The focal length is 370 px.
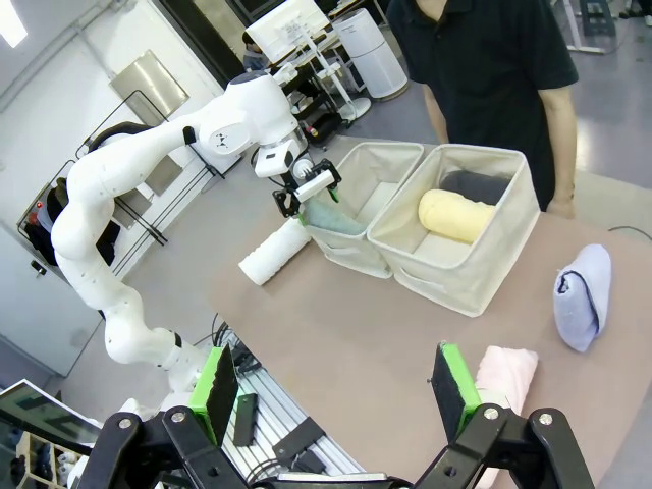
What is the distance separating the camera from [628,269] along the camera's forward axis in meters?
0.491

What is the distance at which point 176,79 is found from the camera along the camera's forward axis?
3677 millimetres

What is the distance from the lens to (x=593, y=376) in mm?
436

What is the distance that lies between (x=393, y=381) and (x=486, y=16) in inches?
28.01

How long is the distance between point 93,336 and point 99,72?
3008 millimetres

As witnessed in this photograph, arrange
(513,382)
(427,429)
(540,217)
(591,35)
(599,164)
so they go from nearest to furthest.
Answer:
(513,382)
(427,429)
(540,217)
(599,164)
(591,35)

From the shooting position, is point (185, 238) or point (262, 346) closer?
point (262, 346)

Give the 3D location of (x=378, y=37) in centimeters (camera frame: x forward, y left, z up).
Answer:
(285.5, -45.6, 189.8)

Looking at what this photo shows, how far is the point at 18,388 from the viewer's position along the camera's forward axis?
2.240 feet

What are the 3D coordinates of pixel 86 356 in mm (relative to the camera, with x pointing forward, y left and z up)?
(3506, 2740, -1165)

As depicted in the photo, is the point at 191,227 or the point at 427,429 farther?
the point at 191,227

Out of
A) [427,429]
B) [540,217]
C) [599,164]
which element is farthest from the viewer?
[599,164]

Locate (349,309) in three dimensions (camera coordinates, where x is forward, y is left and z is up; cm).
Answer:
(79.3, -5.1, -11.9)

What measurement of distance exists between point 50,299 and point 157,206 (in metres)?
1.686

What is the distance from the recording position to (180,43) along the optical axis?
3.540m

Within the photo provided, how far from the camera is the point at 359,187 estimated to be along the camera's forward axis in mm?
947

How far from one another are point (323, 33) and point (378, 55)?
0.560m

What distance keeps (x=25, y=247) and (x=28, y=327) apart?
949 millimetres

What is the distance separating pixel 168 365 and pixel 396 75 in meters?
3.095

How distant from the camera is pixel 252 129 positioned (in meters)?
0.639

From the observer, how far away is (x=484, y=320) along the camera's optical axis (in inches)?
23.84

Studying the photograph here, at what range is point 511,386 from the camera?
45.3 cm

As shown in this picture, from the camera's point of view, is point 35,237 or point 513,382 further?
point 35,237
